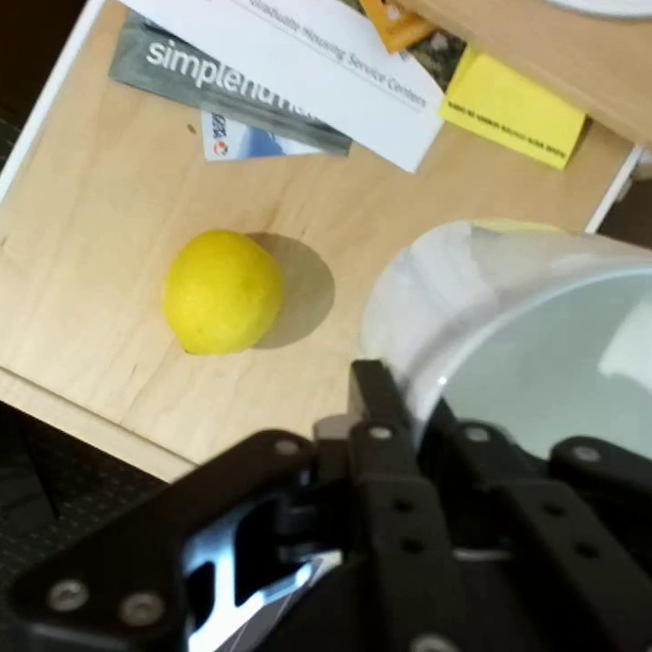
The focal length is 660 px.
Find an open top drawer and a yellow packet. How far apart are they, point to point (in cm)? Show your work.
Open top drawer: at (87, 244), depth ≈ 41.6 cm
Yellow packet: at (507, 110), depth ≈ 41.1 cm
Gap across the image ≈ 27.4 cm
Depth gap = 41.6 - 41.1 = 0.5 cm
Straight-line distance = √(gap across the image² + depth gap²) = √(27.4² + 0.5²) = 27.4 cm
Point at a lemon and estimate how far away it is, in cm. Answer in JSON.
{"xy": [220, 291], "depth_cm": 36.6}
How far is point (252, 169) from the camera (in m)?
0.416
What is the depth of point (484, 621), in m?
0.083
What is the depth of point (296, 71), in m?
0.407
